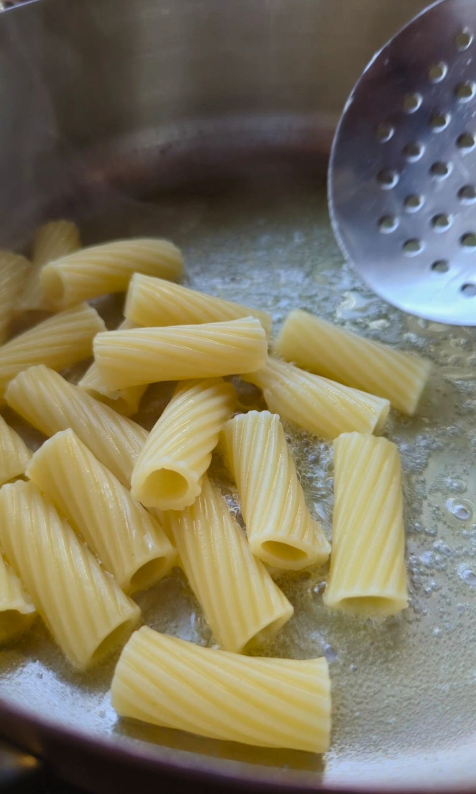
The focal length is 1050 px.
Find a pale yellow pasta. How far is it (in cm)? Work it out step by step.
Position in the image: (223, 692)
Edge pixels: (116, 671), (330, 714)
Apparent span = √((330 − 116)² + (714 − 671)²) = 218 px
Actual span ≈ 4.6 cm
Depth = focal length × actual span ÷ apparent span = 1050 × 4.6 ÷ 218 = 22.2 cm
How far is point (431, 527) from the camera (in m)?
0.268
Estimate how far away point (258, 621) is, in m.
0.234
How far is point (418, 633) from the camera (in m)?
0.249
